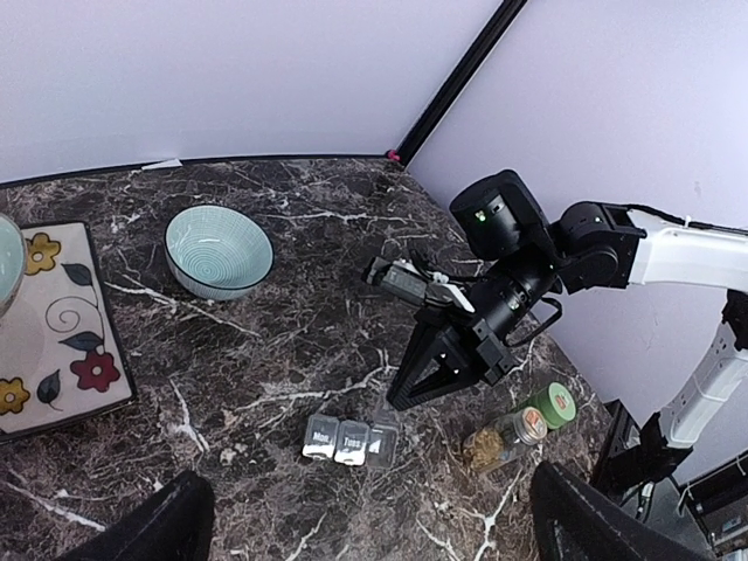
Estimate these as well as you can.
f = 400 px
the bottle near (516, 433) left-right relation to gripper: Right.
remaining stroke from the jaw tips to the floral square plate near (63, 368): 5.7 inches.
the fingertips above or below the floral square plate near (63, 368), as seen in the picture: Below.
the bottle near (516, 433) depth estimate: 14.7 inches.
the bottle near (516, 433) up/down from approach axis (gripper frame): Down 8.1 inches.
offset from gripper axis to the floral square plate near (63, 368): Left 9.9 inches and down 3.3 inches.
